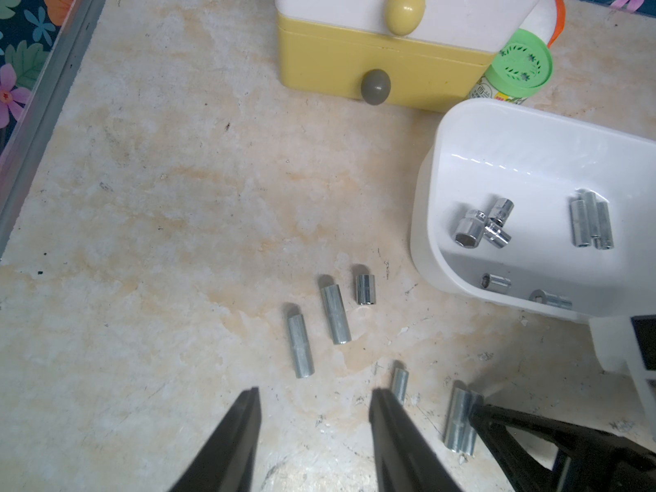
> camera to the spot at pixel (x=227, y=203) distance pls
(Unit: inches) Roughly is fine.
11 in
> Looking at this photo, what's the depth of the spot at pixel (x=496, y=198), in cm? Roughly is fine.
29 cm
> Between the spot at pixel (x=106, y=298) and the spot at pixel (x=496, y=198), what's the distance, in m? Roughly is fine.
0.39 m
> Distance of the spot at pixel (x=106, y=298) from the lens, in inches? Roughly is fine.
9 in
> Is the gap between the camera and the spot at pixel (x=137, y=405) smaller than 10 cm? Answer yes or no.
no
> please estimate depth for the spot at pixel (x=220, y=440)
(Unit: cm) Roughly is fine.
7 cm
